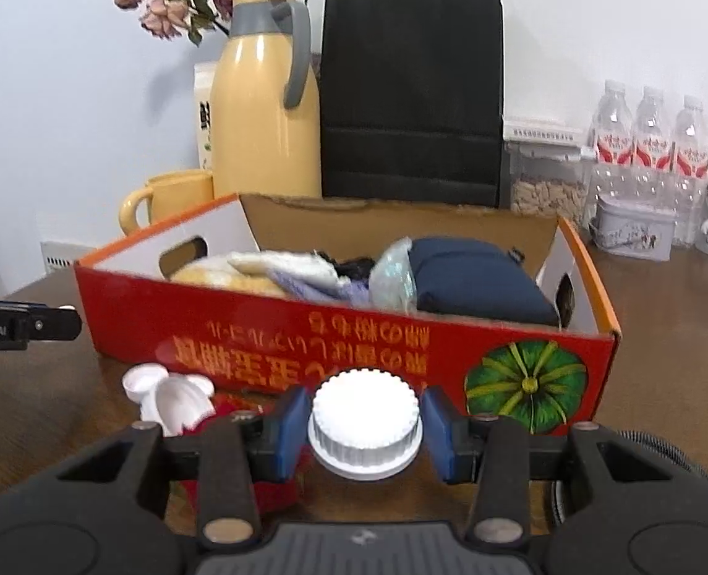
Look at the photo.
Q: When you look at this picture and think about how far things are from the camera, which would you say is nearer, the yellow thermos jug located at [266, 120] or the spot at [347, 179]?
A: The yellow thermos jug located at [266, 120]
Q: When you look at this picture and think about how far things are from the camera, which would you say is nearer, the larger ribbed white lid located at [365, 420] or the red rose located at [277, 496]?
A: The larger ribbed white lid
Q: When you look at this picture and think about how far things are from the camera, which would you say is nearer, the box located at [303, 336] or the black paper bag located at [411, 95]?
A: The box
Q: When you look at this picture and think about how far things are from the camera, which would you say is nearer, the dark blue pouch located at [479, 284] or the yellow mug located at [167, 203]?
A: The dark blue pouch
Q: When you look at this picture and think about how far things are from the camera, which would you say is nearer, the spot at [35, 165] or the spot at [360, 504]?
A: The spot at [360, 504]
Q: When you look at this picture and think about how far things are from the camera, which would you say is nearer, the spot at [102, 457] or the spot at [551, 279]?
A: The spot at [102, 457]
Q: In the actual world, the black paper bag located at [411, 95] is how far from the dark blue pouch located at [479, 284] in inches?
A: 16.8 in
